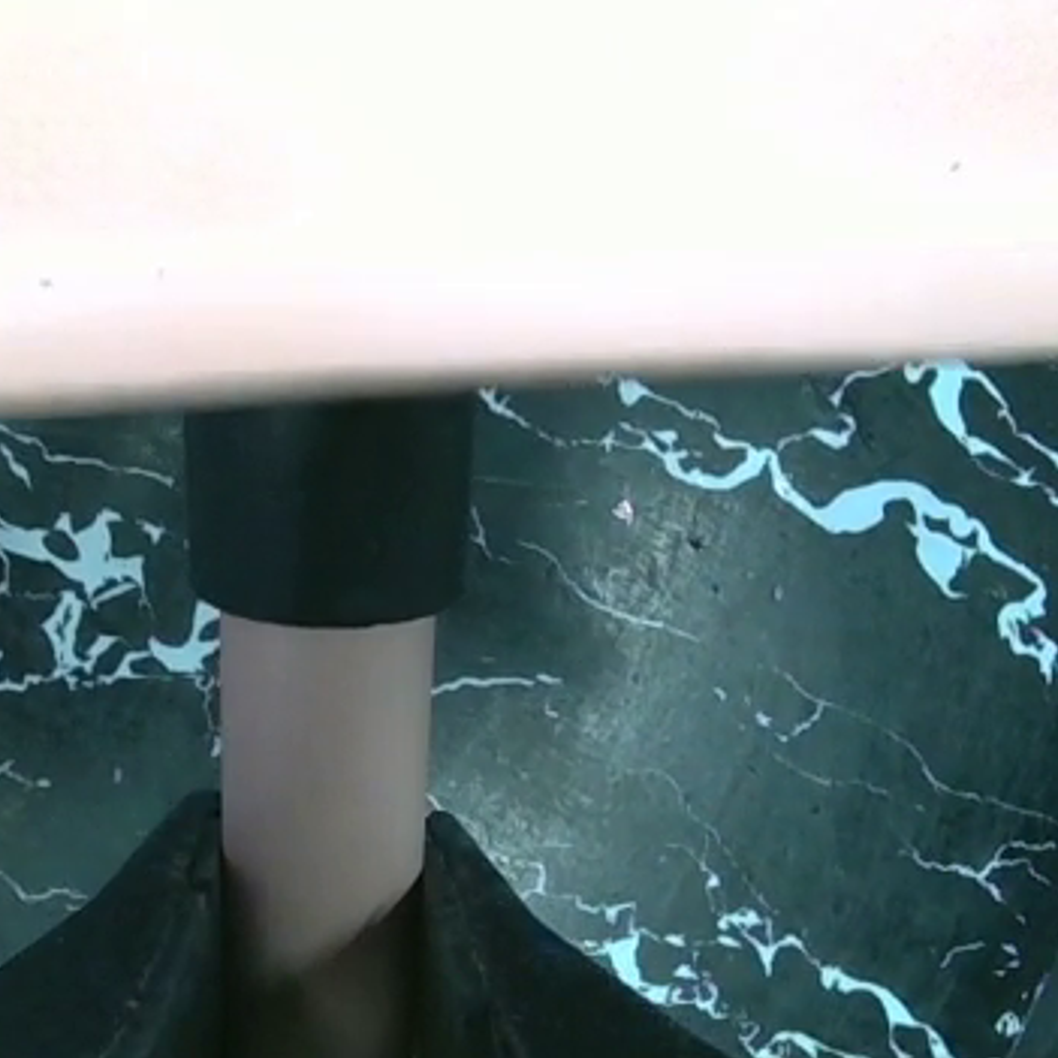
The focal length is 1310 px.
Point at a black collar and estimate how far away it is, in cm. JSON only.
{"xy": [330, 513], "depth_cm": 10.9}
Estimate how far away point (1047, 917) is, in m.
0.351
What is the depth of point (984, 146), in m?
0.085
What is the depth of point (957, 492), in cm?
35.7
